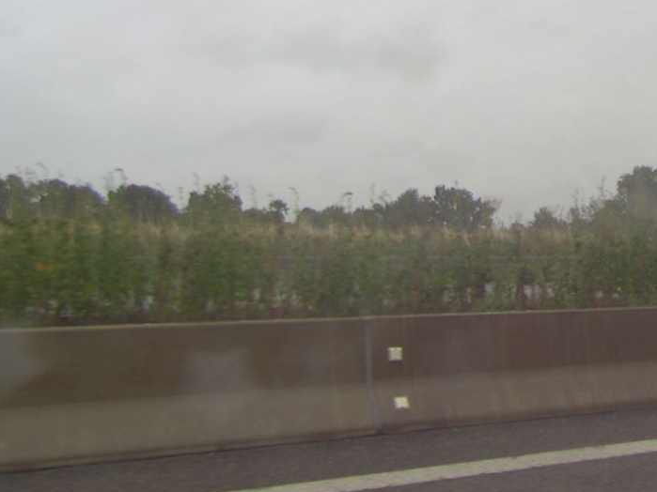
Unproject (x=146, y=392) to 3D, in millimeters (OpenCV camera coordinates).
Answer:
(-1124, 905, 6440)

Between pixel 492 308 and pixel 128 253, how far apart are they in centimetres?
278

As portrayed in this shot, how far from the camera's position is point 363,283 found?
7.53 meters

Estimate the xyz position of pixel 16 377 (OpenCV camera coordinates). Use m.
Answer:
(-1.82, 0.77, 6.23)

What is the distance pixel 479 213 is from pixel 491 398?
182cm

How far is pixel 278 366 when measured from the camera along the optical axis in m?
6.71

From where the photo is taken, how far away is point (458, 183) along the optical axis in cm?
856

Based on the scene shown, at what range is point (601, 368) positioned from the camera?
7.42 metres

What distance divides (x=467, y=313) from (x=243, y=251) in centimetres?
173

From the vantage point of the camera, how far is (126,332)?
648cm

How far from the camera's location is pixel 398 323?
22.9 ft

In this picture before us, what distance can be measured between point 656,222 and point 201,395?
189 inches

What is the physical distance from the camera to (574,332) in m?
7.49

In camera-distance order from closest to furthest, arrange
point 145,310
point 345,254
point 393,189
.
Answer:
point 145,310, point 345,254, point 393,189

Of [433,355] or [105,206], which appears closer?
[433,355]

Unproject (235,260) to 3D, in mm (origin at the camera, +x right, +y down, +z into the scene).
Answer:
(-637, 101, 7046)

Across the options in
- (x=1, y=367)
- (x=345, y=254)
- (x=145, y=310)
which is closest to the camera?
(x=1, y=367)

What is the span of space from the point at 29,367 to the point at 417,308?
8.96 feet

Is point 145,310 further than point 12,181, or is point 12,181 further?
point 12,181

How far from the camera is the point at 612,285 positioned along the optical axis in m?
8.35

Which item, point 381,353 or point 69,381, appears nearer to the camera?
point 69,381

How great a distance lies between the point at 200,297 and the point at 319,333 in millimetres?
872

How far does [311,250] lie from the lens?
23.4 ft
